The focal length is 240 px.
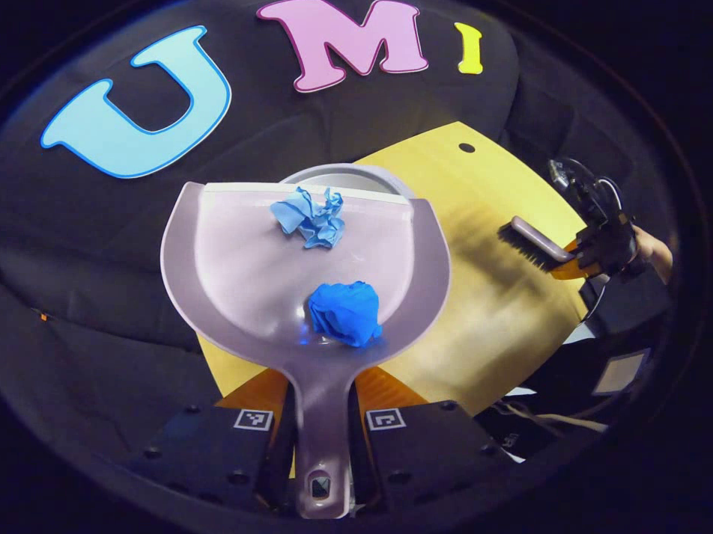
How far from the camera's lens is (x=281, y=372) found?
0.348 feet

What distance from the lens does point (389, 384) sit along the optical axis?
0.10 m

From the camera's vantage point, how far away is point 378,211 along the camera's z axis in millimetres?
194

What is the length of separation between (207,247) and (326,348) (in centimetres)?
11.7

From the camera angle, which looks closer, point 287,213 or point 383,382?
point 383,382

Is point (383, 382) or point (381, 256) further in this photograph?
point (381, 256)

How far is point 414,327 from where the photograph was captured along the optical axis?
0.478 ft

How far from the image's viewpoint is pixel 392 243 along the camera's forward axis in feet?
0.62

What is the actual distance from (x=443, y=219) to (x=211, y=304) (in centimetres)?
34.4

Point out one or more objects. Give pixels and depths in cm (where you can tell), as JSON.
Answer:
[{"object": "garbage bin", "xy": [356, 176]}, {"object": "dustpan", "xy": [258, 259], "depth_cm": 15.9}]

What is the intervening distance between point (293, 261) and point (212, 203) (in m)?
0.09

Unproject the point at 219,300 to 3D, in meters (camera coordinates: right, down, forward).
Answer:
(-0.092, 0.026, 0.141)

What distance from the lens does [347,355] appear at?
5.15 inches

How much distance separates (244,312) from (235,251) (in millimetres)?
51

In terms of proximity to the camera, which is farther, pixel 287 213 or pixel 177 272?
pixel 287 213

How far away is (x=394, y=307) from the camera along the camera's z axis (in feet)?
0.56

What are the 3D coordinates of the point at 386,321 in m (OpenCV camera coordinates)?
(0.022, 0.043, 0.165)

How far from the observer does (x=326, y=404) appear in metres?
0.10
